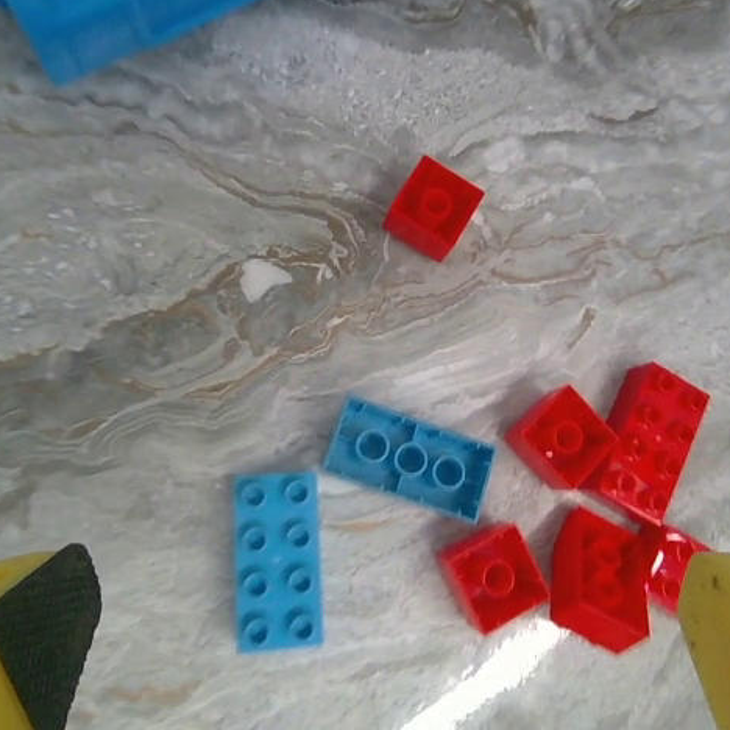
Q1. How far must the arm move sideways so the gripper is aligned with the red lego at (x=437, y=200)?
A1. right 2.4 centimeters

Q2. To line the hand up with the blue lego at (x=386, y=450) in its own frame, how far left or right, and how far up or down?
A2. right 0.2 centimeters / down 6.5 centimeters

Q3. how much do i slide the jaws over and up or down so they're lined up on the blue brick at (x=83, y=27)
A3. left 11.2 centimeters / up 8.5 centimeters

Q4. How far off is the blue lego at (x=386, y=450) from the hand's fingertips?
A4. 14.8 centimeters

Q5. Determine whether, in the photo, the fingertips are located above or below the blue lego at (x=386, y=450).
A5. below

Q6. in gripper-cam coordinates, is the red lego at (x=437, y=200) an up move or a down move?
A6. up

